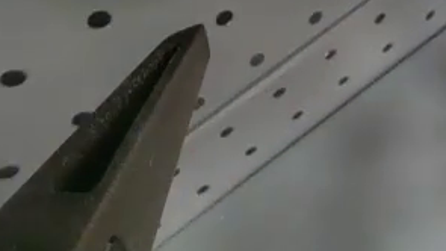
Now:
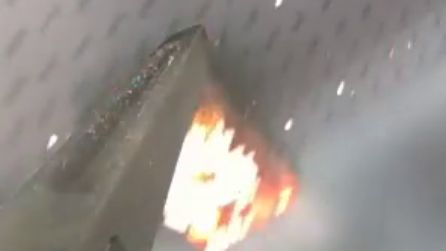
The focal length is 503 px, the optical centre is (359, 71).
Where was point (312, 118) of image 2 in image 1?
out of view
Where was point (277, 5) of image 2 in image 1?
out of view
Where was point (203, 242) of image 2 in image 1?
out of view
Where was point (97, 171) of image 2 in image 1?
on the gripper
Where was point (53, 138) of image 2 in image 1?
out of view
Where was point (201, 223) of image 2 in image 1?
out of view
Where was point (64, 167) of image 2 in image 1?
on the gripper
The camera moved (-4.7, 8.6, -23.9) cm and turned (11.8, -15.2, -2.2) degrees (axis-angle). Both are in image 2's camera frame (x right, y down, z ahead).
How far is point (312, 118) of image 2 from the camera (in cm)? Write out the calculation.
Match in image 1: out of view, so can't triangulate
Depth: about 43.5 cm
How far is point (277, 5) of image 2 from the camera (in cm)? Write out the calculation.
Match in image 1: out of view, so can't triangulate
Depth: about 36.3 cm
